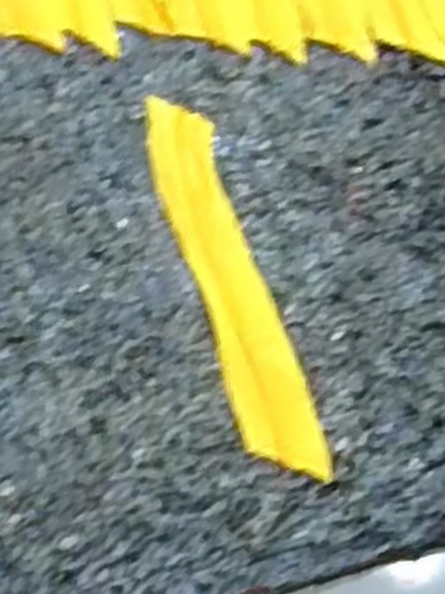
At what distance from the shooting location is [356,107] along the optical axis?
0.447m

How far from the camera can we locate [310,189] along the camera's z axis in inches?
17.00

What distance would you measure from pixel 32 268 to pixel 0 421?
0.066m

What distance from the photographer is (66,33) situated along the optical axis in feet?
1.447

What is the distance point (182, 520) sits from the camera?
14.96 inches

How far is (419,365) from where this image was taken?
40.9 cm

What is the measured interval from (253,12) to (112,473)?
0.732 ft

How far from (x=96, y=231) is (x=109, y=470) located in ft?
0.338

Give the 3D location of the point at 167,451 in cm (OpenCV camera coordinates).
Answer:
(-2.2, 6.2, 38.7)

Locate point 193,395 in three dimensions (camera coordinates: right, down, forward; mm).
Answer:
(-12, 41, 396)

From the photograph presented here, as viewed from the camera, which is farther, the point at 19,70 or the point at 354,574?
the point at 19,70

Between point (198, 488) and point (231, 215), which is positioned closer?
point (198, 488)

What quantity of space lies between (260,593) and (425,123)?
0.730 ft

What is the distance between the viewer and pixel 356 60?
45.4cm

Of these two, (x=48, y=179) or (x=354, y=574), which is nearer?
(x=354, y=574)

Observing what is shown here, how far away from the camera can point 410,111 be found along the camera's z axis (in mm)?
449

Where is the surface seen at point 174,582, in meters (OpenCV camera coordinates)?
(-0.019, 0.112, 0.373)

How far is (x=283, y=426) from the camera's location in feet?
1.289

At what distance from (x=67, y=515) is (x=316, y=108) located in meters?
0.212

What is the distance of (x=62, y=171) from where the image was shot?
0.423 m

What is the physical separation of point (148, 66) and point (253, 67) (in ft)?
0.158
